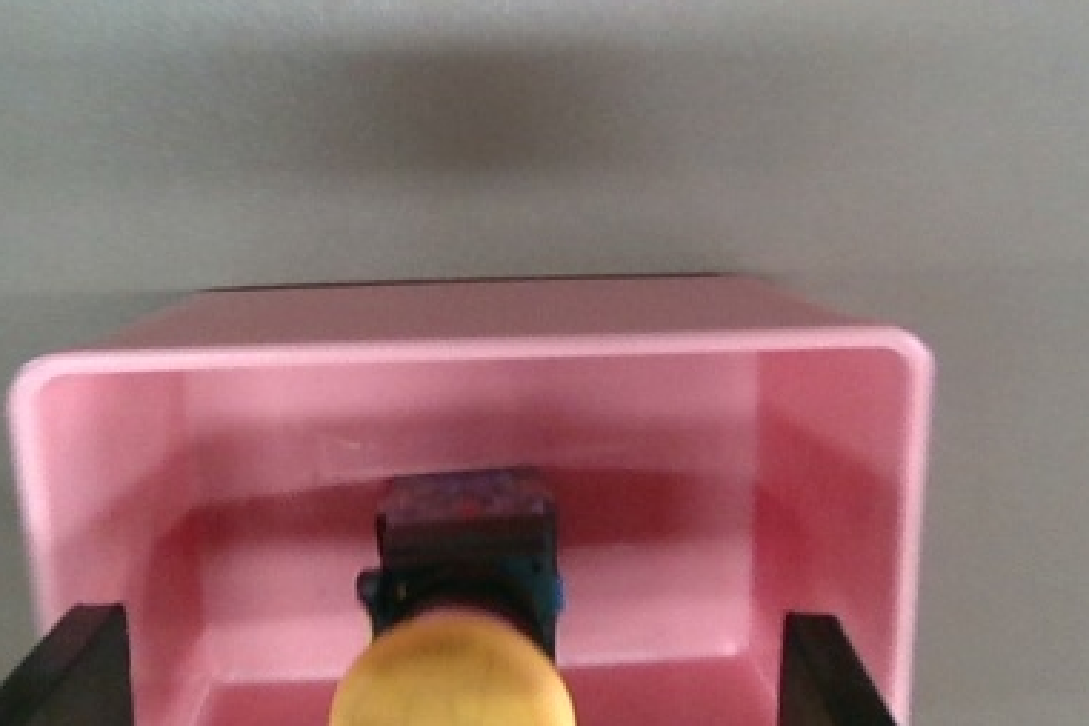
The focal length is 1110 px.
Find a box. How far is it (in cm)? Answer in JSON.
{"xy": [724, 435], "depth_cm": 25.4}
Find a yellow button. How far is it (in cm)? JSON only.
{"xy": [453, 718], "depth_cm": 16.4}
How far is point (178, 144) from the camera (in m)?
0.23
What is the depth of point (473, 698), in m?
0.16
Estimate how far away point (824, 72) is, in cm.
24.2
